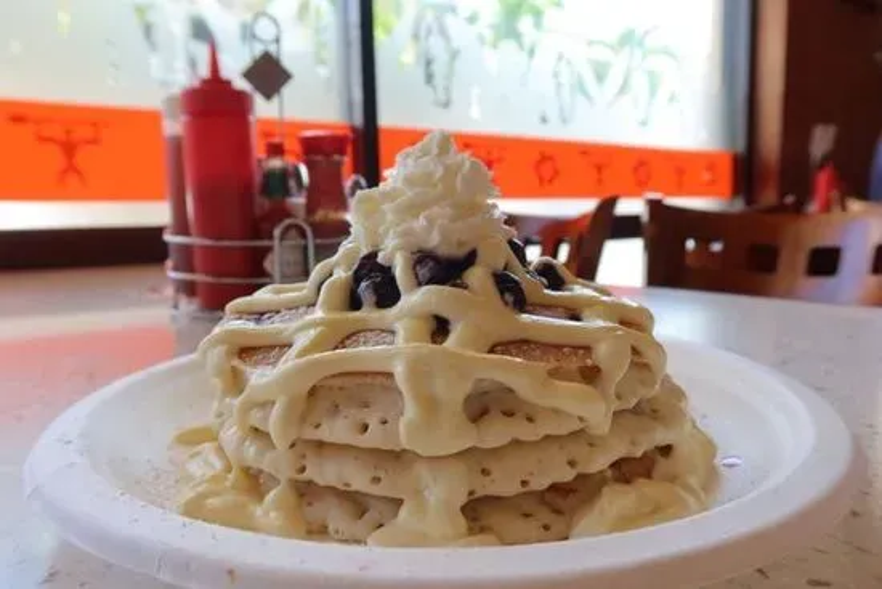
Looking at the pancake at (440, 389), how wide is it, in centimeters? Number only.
16.3
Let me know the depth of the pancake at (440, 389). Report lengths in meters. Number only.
0.454
